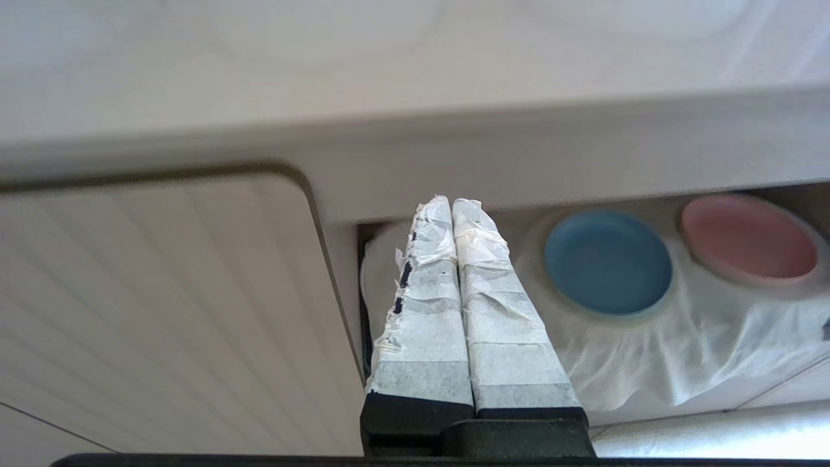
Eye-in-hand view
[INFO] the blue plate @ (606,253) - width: 7.7 inches.
